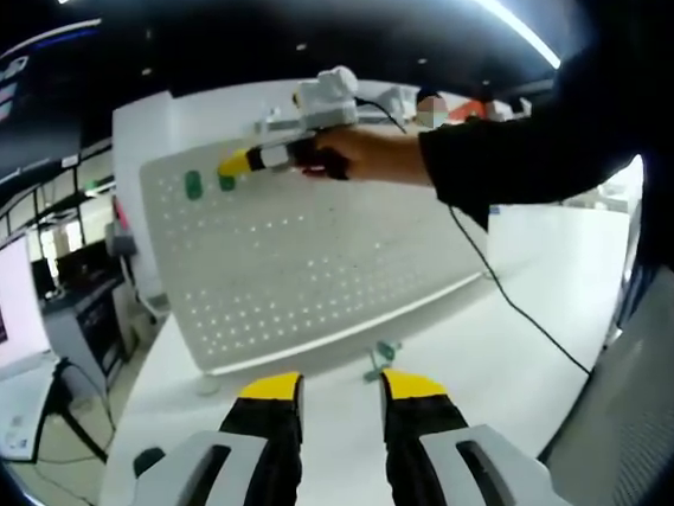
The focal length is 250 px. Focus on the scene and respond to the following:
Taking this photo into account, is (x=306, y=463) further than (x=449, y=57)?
No

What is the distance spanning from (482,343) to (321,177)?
1.195ft

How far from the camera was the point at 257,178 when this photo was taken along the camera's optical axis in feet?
1.16

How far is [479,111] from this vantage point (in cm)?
346.9

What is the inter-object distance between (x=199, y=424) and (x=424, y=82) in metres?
4.09

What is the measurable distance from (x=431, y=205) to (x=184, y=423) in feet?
1.94

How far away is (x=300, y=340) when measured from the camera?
0.42 meters

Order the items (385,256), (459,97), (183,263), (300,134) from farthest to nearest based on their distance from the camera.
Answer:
(459,97) → (385,256) → (183,263) → (300,134)

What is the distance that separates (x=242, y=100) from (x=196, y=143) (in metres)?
0.71

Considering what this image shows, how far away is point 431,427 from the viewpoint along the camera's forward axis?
0.06 metres

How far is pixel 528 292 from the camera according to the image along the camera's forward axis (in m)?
0.44

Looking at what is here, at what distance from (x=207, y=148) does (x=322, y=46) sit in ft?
8.82

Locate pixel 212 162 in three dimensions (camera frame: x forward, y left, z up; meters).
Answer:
(0.324, 0.184, 0.133)

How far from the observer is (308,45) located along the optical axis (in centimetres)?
198.1

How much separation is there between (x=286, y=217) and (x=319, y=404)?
0.28 m

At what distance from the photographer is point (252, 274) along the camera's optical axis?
376 millimetres

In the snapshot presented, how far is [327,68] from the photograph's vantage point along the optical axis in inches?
94.67

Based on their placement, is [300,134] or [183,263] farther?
[183,263]

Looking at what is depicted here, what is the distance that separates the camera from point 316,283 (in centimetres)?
41.9

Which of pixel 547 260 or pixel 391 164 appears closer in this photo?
pixel 391 164

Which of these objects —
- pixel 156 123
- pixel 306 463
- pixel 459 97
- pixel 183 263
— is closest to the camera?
pixel 306 463

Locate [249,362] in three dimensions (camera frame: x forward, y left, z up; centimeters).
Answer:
(39.5, 15.4, -19.1)

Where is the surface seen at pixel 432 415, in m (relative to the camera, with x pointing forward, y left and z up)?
(0.068, -0.033, -0.055)
